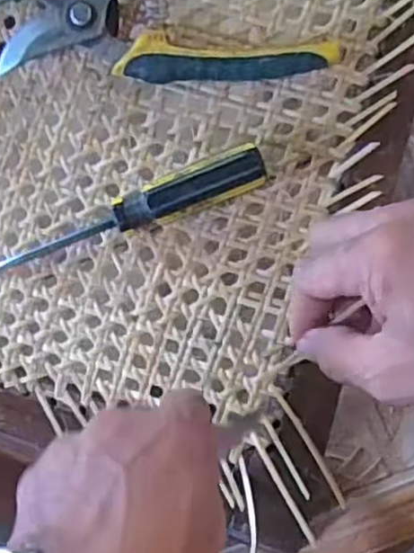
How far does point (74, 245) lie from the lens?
383 millimetres

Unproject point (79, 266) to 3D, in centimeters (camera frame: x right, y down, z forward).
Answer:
(-7.3, -0.4, 38.3)

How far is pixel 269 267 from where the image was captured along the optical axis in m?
0.37

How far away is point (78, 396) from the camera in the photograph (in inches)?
14.83

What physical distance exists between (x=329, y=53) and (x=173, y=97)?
8.8cm

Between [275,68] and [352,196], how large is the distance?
0.261ft

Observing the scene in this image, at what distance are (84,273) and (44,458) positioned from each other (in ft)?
0.45

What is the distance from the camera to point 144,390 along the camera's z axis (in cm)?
37.2

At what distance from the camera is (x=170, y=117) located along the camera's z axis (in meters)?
0.39

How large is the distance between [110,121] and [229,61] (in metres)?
0.07

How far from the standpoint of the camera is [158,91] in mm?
389

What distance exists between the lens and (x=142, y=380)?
37.3 centimetres

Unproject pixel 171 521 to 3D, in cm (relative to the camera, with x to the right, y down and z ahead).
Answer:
(-1.3, 9.1, 23.4)

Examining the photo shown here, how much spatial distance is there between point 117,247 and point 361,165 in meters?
0.14

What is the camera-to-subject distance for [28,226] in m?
0.39

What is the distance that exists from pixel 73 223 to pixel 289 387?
15.5 cm

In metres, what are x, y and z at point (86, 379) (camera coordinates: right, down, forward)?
(-0.070, 0.061, 0.376)

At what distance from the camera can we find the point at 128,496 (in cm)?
23.7
